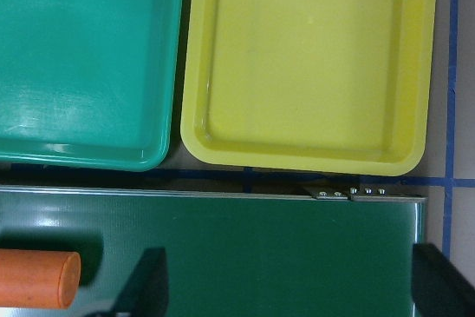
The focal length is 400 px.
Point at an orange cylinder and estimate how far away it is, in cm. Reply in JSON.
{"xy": [15, 278], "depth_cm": 33.6}
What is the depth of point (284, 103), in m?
0.450
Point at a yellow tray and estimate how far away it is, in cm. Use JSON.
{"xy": [309, 48], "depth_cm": 45.4}
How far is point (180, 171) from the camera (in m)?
0.438
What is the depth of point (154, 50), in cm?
43.4
